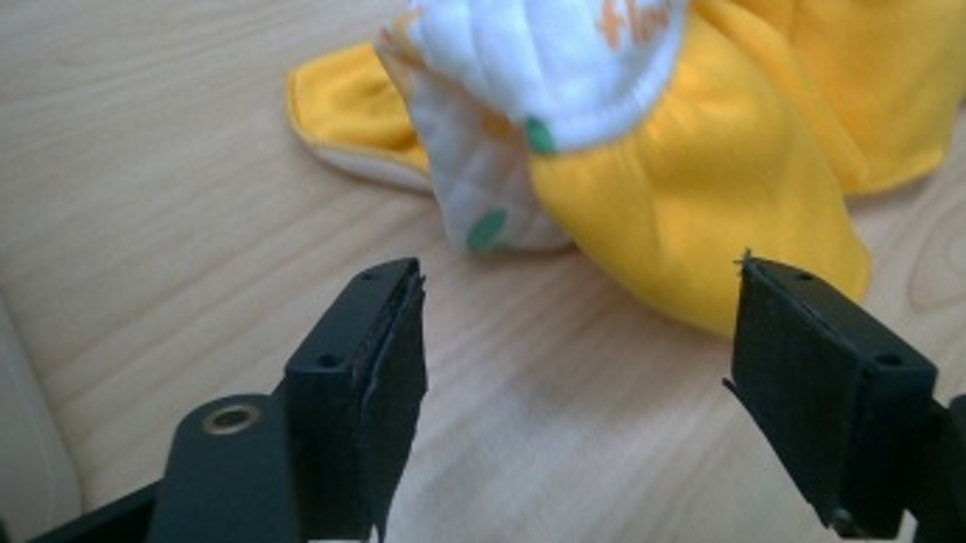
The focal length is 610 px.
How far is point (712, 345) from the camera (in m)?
0.16
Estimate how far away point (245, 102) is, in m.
0.19
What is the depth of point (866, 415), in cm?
7.0
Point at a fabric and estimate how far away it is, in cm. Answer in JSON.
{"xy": [667, 85], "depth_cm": 12.1}
